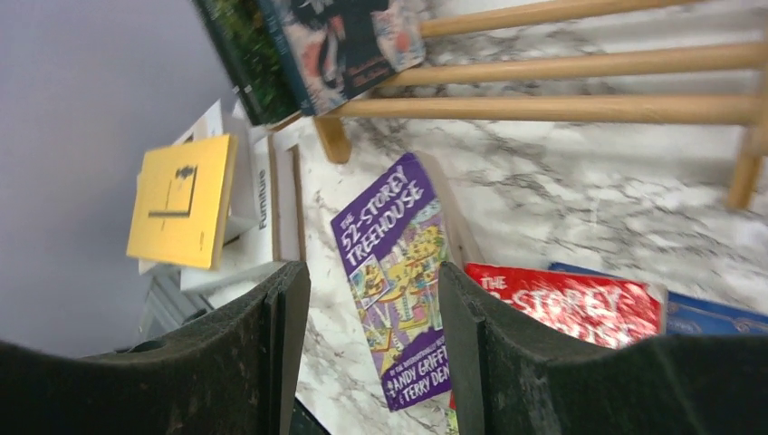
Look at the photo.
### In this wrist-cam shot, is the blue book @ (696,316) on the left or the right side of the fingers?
Right

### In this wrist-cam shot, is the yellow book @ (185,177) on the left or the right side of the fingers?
Left

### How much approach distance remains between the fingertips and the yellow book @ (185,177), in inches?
10.2 inches

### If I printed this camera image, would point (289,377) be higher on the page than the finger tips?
No

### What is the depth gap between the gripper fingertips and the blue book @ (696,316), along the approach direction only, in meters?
0.019 meters

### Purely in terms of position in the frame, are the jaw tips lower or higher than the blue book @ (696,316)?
Higher

